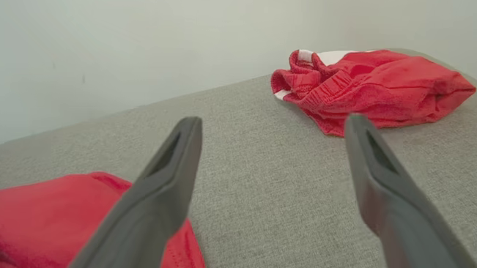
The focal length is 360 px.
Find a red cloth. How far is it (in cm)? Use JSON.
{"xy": [385, 84], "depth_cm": 30.3}
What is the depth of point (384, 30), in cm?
67.9
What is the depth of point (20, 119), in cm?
59.9
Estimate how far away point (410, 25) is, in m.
0.69
